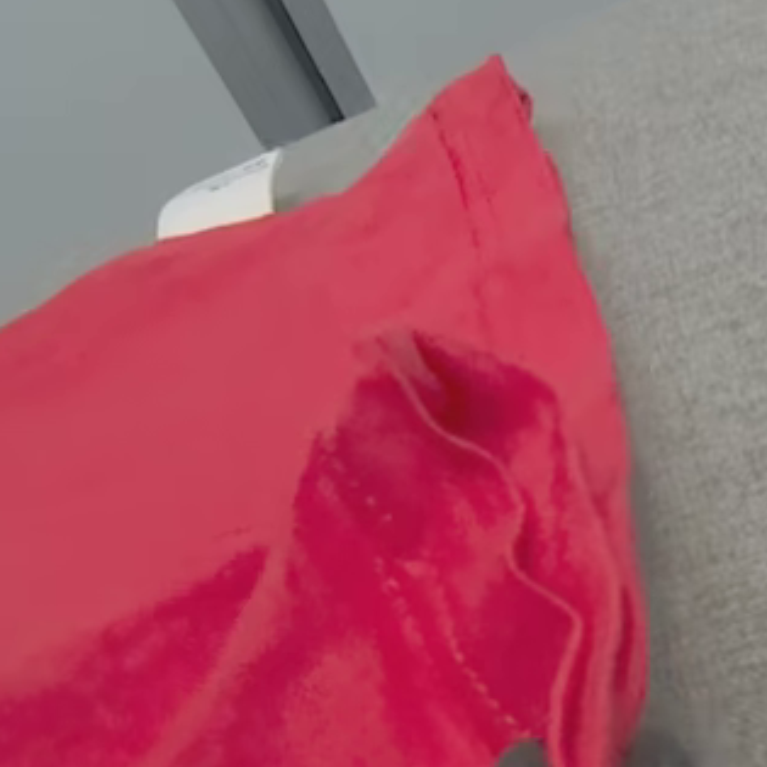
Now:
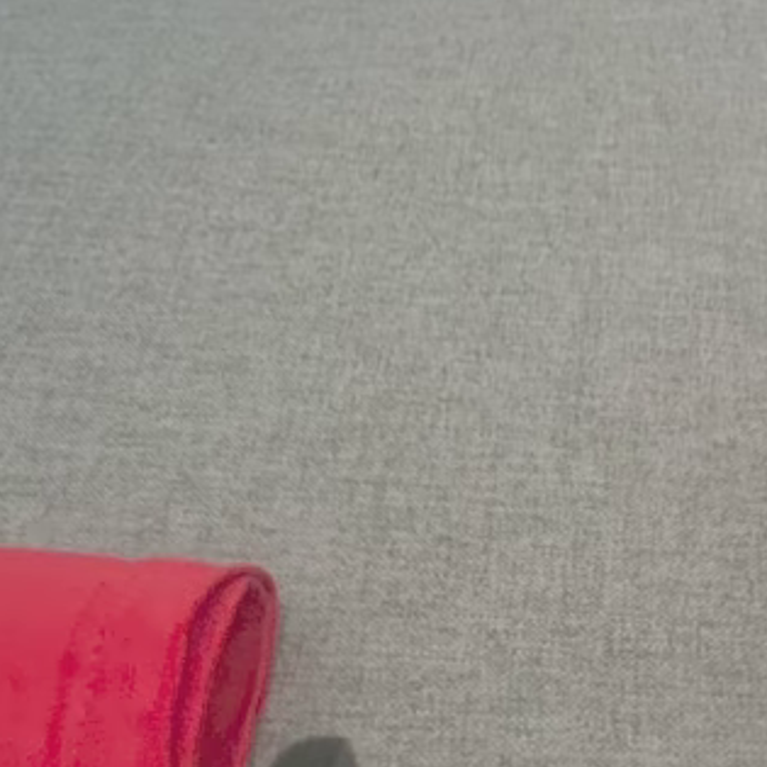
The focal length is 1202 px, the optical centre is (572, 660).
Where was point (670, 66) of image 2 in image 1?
out of view
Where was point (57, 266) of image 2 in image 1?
[648, 239]
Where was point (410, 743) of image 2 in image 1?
out of view
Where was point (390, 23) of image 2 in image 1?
out of view
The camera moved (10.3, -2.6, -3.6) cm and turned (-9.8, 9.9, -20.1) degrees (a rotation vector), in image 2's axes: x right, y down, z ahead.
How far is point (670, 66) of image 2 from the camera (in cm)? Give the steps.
In image 1: out of view, so can't triangulate
Depth by eye ≈ 26.5 cm
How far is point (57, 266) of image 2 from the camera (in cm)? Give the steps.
In image 1: (648, 239)
Lens distortion: small
Corrected for the turn = (648, 239) rotated by (9.8, -9.9, 20.1) degrees = (629, 19)
Disparity in x = 629 - 57 = 572 px
Pixels from centre = 629 - 572 = 57 px
Depth = (focal length * move right - pixels from centre * move ahead) / disparity = (1202 * 10.3 - 57 * (-3.6)) / 572 = (12380.6 - (-205.2)) / 572 = 12585.8 / 572 = 22.0 cm
